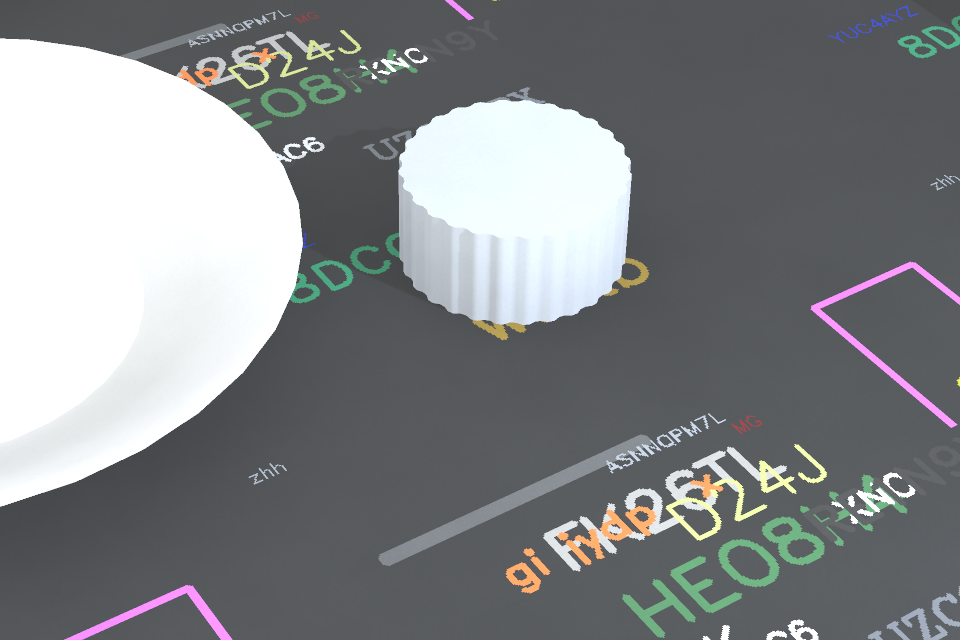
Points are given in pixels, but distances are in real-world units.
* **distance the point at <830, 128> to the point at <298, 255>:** 7 inches
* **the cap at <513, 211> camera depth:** 20 inches
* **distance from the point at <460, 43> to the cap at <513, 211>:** 5 inches
